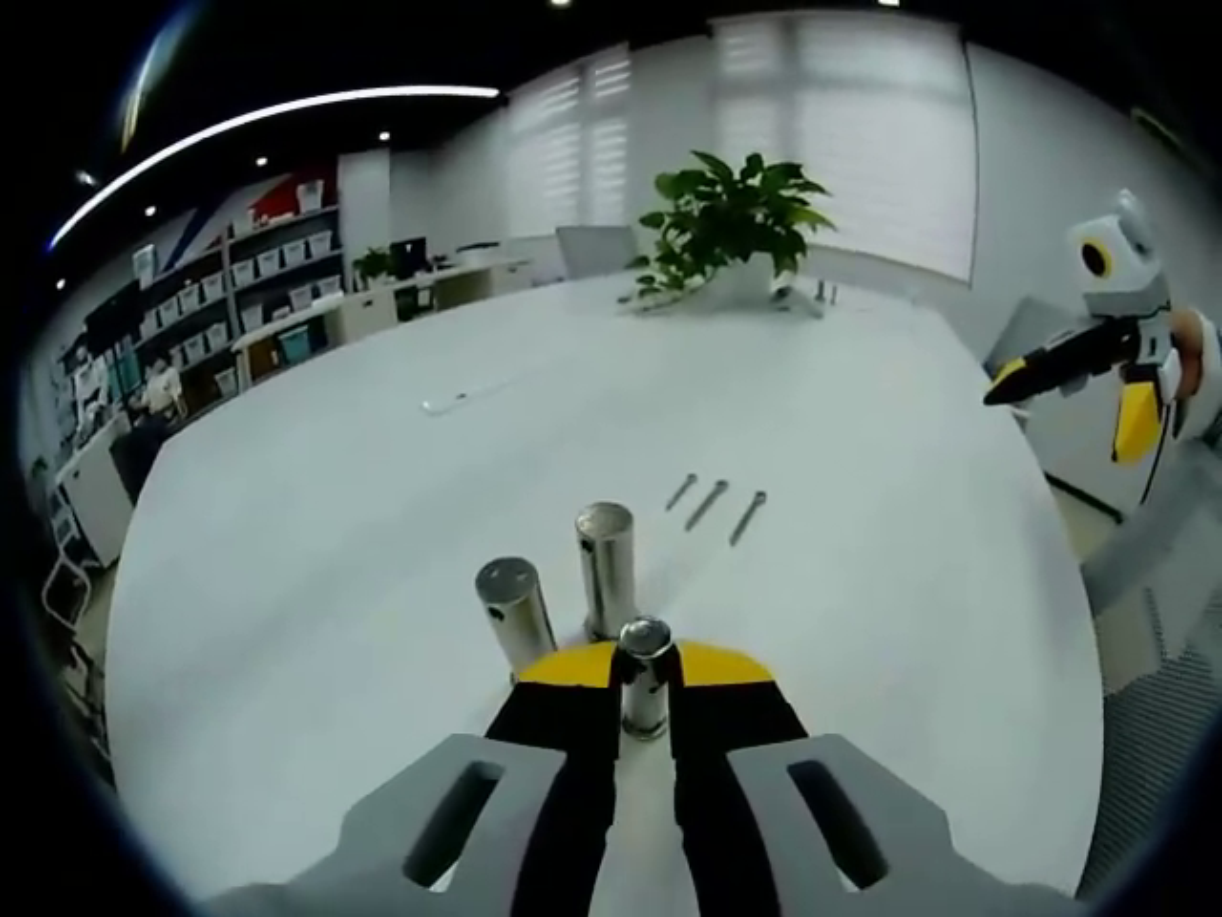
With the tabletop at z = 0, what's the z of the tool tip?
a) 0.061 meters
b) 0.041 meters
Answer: b
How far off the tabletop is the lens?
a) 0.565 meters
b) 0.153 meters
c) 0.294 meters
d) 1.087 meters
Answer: b
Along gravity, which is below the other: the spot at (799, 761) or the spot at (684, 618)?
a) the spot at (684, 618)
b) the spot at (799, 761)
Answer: a
